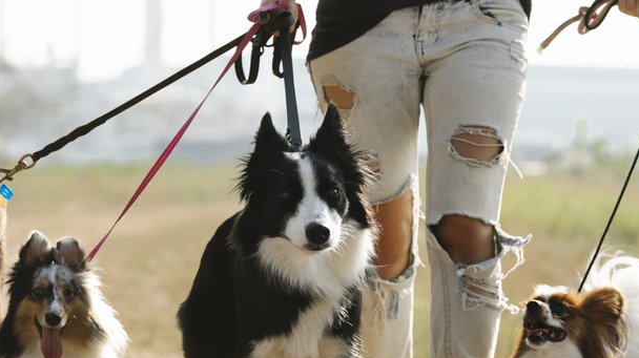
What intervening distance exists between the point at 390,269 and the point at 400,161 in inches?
21.5

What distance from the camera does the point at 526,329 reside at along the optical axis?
30.3 feet

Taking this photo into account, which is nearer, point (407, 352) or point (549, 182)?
point (407, 352)

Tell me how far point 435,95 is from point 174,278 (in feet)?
68.9

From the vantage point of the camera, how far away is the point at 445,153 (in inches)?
342

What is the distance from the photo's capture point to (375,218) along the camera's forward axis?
9143 millimetres

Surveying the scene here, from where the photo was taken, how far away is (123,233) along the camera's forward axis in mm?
43289

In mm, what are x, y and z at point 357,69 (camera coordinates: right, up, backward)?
(146, 417, -8908)

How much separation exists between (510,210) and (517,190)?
6118mm

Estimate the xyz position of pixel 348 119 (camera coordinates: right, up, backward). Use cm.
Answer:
(11, 23, -902)

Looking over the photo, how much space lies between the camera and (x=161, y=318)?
77.4ft

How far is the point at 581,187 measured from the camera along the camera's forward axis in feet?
163

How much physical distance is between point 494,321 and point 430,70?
3.23ft

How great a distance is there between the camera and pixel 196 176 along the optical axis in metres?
78.3

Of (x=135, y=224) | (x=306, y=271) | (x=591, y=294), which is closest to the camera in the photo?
(x=306, y=271)

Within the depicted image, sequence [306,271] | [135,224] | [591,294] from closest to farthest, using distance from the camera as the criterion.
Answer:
[306,271] → [591,294] → [135,224]

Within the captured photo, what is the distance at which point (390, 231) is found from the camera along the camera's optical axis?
9.27m

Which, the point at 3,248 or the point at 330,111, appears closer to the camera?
the point at 330,111

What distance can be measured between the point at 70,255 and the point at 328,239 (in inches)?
61.1

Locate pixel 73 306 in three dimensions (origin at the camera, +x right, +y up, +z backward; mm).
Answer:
(-904, -466, -8545)

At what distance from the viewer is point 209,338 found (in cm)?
867

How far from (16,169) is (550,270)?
61.0 ft

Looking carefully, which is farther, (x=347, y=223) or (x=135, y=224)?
(x=135, y=224)
